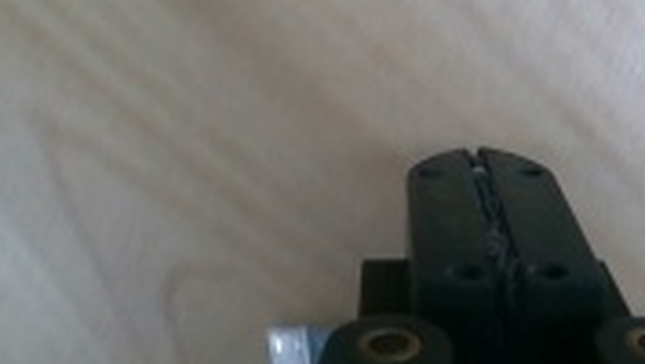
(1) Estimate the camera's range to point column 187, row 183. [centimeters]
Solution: Roughly 12 cm.
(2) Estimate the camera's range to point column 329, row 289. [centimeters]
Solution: Roughly 11 cm.
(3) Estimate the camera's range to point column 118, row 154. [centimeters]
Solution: Roughly 12 cm.
